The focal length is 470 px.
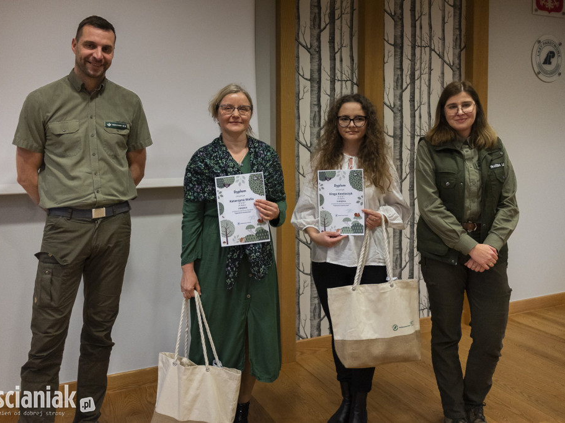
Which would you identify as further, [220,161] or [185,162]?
[185,162]

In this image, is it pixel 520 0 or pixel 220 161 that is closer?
pixel 220 161

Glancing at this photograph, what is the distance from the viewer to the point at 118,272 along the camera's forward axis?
2135 mm

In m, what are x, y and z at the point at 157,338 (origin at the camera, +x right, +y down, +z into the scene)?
(-0.73, 0.75, 2.79)

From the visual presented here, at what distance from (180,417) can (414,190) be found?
7.89ft

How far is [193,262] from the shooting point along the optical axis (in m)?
1.99

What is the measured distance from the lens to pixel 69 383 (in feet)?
8.47

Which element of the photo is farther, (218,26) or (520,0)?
(520,0)

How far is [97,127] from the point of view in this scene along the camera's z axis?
6.56 feet

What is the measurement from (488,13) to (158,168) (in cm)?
266

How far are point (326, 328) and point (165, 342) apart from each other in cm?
111

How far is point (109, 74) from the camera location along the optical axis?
97.4 inches

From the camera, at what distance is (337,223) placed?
2052 mm

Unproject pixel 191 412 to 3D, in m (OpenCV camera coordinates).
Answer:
(-0.34, 0.76, 1.78)

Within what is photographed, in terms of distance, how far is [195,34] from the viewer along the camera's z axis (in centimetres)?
265

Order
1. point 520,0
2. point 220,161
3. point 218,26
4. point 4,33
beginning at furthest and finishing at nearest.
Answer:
point 520,0, point 218,26, point 4,33, point 220,161

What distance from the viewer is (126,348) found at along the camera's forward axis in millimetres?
2717

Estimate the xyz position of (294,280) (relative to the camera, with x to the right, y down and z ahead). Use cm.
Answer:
(8, 44, 304)

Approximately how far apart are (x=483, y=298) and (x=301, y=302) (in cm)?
134

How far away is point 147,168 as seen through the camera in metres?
2.61

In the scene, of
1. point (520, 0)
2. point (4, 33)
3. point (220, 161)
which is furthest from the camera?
point (520, 0)

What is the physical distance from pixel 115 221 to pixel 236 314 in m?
0.66

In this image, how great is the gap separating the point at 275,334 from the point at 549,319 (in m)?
2.83
